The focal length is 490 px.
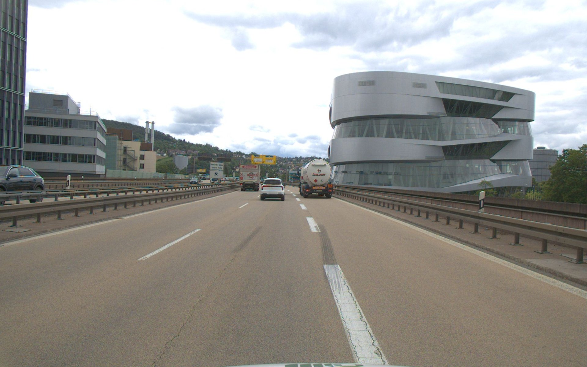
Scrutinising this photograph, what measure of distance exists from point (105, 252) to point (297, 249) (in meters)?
4.16

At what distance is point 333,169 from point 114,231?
29950 mm

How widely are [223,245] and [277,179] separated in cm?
2535

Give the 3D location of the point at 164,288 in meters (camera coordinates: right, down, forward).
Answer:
(-1.93, 1.48, 7.08)

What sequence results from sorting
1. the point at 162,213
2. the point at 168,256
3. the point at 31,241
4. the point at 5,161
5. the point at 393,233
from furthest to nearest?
the point at 5,161 > the point at 162,213 > the point at 393,233 > the point at 31,241 > the point at 168,256

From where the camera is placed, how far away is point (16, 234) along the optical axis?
12744 mm

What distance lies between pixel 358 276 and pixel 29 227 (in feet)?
34.3

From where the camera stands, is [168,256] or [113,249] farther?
[113,249]

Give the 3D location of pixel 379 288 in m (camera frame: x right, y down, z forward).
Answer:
(1.19, 1.52, 7.25)

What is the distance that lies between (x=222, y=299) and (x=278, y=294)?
0.76 metres

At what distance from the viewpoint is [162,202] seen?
98.7ft

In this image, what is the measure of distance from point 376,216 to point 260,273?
48.0ft

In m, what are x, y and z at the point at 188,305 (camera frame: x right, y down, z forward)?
(-1.36, 1.46, 6.09)

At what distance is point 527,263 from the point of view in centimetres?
971

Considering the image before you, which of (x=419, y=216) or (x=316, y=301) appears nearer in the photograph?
(x=316, y=301)

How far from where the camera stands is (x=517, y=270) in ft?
29.1

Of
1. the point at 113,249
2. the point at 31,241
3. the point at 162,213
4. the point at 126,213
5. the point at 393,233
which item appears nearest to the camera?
the point at 113,249

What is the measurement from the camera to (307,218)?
20659 mm

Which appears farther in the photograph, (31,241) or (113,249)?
(31,241)

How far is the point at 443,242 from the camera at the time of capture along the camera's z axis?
42.7ft

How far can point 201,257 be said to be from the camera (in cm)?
1003

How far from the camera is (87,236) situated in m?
13.3

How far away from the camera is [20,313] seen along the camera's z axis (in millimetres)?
5647
